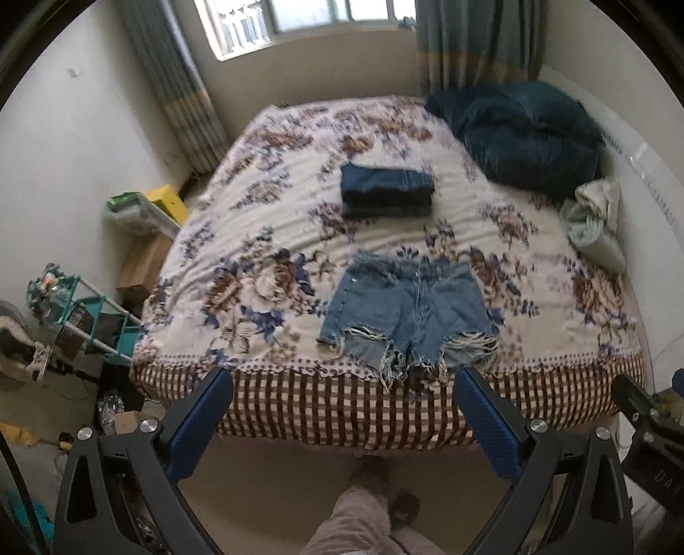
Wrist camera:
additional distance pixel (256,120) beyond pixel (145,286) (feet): 0.7
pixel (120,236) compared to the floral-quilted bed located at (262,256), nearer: floral-quilted bed located at (262,256)
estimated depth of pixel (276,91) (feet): 5.3
